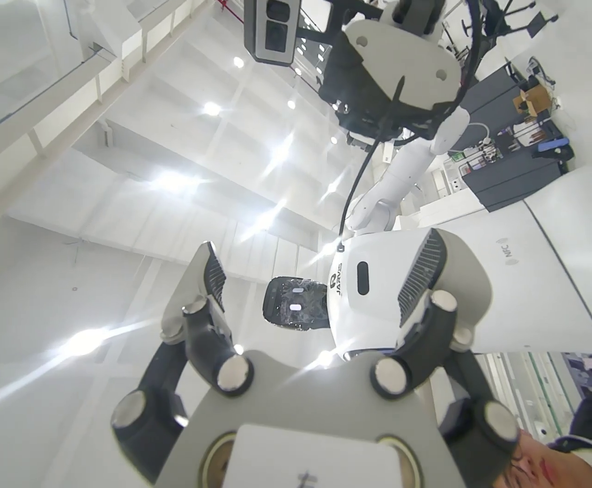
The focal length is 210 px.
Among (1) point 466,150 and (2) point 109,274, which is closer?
(2) point 109,274

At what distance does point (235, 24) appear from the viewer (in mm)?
6458

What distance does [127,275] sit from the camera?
3.99 meters

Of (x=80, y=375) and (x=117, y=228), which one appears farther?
(x=117, y=228)

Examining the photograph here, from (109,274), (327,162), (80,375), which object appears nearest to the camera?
(80,375)

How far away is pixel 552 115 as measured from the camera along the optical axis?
11.612 ft

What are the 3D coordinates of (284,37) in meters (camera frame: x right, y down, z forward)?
(-0.021, -0.138, 0.148)

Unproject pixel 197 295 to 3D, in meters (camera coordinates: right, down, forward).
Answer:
(-0.049, 0.028, 0.087)

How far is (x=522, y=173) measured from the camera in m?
4.03

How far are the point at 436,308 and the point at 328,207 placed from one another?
21.329ft

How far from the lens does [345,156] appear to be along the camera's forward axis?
734.5 cm

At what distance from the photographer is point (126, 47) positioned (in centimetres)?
403.5

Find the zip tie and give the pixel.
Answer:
[361,171]

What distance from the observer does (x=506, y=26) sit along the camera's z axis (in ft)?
7.58

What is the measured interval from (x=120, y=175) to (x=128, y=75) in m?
2.20

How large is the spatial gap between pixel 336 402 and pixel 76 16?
5697 millimetres

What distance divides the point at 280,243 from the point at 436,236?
5.82 meters

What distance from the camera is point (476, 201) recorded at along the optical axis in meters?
5.35
